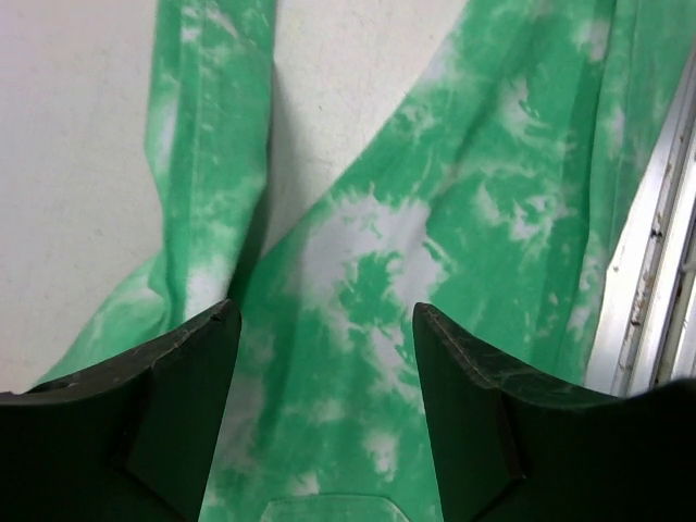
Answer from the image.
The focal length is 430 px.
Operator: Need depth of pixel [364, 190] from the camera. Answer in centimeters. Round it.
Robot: 28 cm.
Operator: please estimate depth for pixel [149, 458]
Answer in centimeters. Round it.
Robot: 8 cm.
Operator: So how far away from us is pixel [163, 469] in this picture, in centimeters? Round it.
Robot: 9 cm.
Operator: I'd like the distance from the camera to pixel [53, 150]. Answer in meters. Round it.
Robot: 0.35 m.
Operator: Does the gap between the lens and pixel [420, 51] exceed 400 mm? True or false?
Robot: False.
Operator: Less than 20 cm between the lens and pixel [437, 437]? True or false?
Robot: True.
